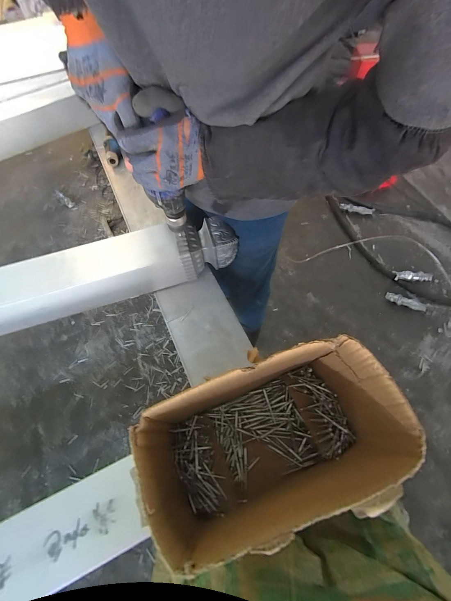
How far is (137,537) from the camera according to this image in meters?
0.33

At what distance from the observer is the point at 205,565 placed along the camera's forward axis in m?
0.19

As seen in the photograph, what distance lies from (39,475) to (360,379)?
4.241 ft

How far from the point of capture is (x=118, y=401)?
1088mm

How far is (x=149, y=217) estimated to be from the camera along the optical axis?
69.9cm

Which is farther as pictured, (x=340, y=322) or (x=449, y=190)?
(x=449, y=190)

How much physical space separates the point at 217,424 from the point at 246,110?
0.41 meters

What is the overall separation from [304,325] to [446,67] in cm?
112.4

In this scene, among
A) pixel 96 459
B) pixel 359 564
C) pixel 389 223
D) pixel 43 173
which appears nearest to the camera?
pixel 359 564

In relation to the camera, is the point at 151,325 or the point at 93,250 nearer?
the point at 93,250

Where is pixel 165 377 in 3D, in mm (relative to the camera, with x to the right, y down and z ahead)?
(-271, 350, 1129)

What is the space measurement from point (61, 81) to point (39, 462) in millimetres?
1403

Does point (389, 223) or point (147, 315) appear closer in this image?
point (147, 315)

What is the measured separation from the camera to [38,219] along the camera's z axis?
1.53 m

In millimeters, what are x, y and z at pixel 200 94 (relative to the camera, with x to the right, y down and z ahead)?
(-31, -256, 308)

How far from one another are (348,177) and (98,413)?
1.21 meters

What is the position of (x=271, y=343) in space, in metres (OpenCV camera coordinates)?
(0.216, 0.202, 1.162)

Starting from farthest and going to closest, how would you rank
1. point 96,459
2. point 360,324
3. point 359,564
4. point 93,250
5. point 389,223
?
point 389,223 → point 360,324 → point 96,459 → point 93,250 → point 359,564

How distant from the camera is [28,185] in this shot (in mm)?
1622

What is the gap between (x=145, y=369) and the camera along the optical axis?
45.08 inches

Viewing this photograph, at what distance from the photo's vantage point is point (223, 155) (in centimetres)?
33.7

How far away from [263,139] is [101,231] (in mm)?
1438

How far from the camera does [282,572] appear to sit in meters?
0.23
